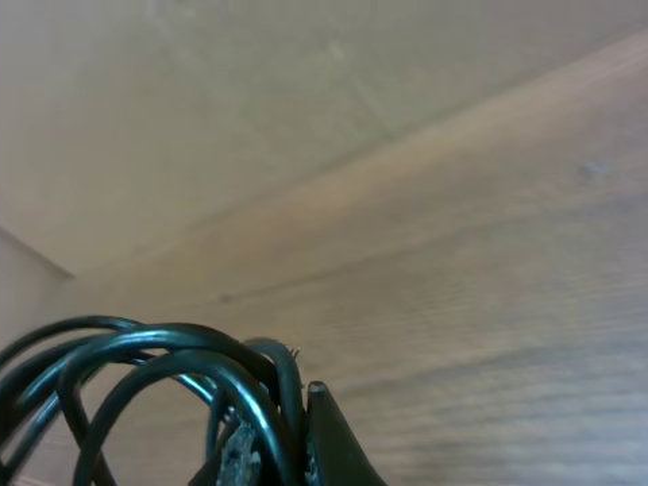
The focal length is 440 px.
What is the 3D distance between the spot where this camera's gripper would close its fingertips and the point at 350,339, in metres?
0.248

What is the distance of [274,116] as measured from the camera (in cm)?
48.8

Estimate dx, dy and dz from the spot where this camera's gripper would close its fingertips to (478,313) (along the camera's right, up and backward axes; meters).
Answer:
(0.103, -0.011, -0.190)

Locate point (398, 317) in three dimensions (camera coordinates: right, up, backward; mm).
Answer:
(54, -54, -322)

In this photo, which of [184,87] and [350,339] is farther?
[184,87]

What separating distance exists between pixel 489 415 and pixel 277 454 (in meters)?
0.212

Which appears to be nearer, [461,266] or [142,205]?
[461,266]

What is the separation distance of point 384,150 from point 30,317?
87.7cm

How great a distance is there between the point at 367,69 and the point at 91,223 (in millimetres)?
581

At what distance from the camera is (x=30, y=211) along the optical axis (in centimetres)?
77.5

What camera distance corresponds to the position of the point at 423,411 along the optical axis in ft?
0.876

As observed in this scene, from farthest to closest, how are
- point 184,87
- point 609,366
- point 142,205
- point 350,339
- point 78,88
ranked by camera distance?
1. point 142,205
2. point 78,88
3. point 184,87
4. point 350,339
5. point 609,366

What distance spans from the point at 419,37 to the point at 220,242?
1.158 feet

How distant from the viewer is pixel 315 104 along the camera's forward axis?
46.4cm

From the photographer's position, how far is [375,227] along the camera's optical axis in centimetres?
40.3

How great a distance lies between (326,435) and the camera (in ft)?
0.224

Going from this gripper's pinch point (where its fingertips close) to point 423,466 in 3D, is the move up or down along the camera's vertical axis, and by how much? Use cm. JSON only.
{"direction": "down", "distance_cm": 9.0}

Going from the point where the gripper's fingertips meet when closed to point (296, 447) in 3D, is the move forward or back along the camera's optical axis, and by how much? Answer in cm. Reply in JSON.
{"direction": "back", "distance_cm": 2.5}

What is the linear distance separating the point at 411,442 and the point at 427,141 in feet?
0.925

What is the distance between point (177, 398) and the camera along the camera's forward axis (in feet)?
1.424

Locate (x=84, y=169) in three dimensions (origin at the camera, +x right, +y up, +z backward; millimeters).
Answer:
(-362, 111, -640)

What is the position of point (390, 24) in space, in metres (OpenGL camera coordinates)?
(0.058, 0.191, -0.384)

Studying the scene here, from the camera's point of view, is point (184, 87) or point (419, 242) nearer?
point (419, 242)

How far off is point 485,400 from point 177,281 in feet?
1.526

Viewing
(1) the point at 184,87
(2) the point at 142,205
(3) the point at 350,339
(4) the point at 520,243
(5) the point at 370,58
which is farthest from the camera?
(2) the point at 142,205

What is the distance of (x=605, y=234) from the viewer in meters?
0.264

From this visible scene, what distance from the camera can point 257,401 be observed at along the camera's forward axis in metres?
0.076
